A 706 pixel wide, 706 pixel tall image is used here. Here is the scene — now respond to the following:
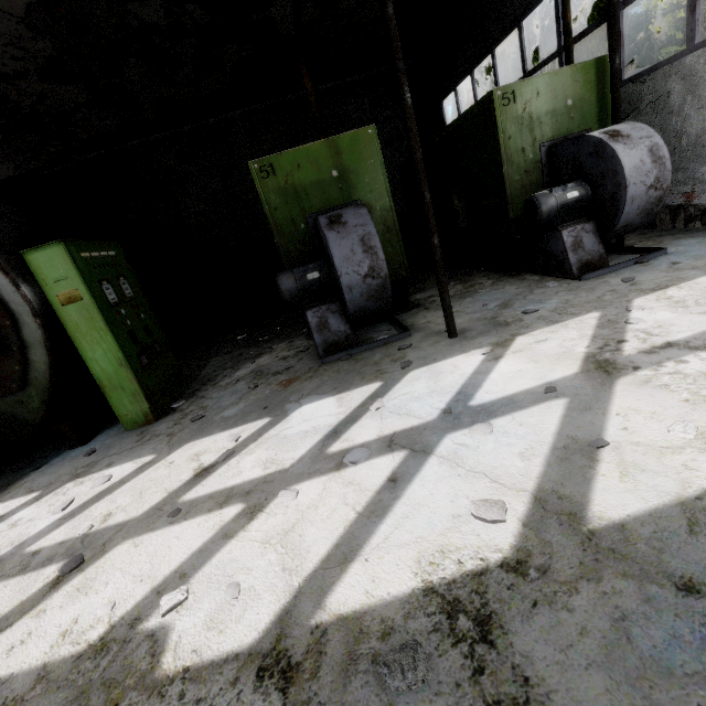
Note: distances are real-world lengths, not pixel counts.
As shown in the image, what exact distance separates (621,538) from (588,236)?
5.03m

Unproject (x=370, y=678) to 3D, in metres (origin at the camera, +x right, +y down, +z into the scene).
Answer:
(0.07, 1.32, 1.43)

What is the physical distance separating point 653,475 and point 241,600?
2.34 metres

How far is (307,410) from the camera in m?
3.83

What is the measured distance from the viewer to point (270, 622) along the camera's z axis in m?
1.77

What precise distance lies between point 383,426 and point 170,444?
2.56 m

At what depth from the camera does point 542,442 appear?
2379mm

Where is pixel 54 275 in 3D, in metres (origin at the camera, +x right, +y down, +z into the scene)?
(-3.50, -0.91, 4.14)

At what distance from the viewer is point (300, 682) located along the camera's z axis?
149cm

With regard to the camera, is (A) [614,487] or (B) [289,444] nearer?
(A) [614,487]

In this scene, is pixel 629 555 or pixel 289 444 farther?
pixel 289 444

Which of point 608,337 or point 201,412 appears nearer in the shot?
point 608,337

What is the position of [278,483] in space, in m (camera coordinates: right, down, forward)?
(-0.59, 1.03, 2.79)

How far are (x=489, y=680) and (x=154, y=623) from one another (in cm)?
174

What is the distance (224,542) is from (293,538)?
0.52 metres

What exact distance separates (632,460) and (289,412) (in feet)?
9.82

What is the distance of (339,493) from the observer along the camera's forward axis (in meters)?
2.49

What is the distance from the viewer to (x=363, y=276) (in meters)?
4.61

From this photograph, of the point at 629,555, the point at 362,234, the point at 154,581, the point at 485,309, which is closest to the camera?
the point at 629,555

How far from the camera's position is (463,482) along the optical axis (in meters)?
2.25

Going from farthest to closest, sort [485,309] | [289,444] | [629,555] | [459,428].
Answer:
[485,309], [289,444], [459,428], [629,555]

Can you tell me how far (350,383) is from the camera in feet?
13.7

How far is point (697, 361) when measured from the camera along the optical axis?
2711 mm
